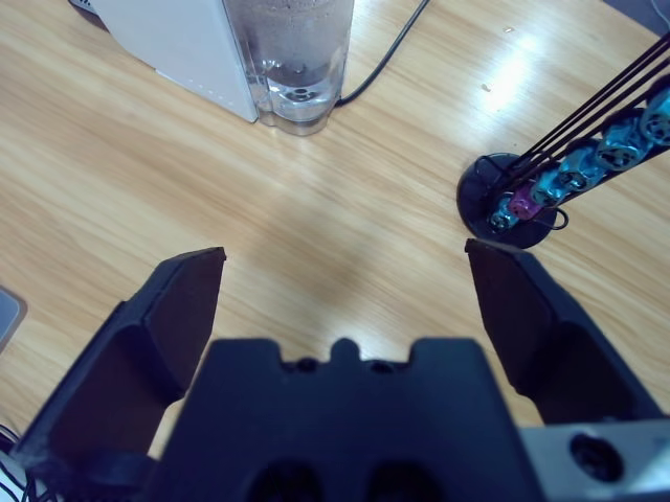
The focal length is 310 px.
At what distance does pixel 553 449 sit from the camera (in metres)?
0.045

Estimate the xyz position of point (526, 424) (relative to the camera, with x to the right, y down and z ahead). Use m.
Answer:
(0.181, 0.158, 0.306)

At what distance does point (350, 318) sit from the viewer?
311mm

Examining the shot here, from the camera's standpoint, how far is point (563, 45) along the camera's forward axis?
1.277 feet

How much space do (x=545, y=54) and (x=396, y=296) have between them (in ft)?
1.196

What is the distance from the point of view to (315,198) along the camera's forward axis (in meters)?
0.330

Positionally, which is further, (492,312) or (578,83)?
(578,83)

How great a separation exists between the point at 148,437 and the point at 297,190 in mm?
280

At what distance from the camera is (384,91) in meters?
0.359

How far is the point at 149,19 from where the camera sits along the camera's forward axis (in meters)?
0.255

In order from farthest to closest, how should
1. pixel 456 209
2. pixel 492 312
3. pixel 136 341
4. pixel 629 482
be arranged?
pixel 456 209
pixel 492 312
pixel 136 341
pixel 629 482

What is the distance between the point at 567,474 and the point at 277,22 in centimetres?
26.3

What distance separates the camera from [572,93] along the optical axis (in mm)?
377

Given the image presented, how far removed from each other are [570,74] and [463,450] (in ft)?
1.663

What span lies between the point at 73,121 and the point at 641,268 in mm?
643

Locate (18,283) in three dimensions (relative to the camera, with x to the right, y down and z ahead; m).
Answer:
(-0.313, 0.018, 0.290)

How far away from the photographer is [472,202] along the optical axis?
0.336m

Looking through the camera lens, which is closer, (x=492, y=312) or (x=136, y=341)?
(x=136, y=341)

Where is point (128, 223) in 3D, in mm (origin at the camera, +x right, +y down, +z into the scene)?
(-215, -42, 309)

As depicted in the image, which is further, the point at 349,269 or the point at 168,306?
the point at 349,269

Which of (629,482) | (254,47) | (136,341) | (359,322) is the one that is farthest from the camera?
(359,322)

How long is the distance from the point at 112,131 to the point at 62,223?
10.8cm

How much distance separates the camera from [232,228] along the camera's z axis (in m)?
0.317
